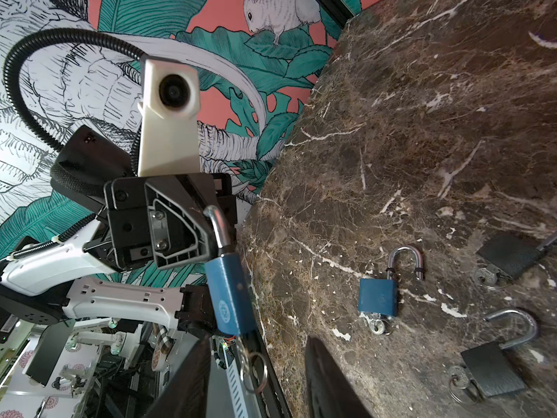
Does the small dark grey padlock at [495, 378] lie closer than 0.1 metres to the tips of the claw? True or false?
False
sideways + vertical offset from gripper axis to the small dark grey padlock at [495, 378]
0.192 metres to the right, 0.101 metres down
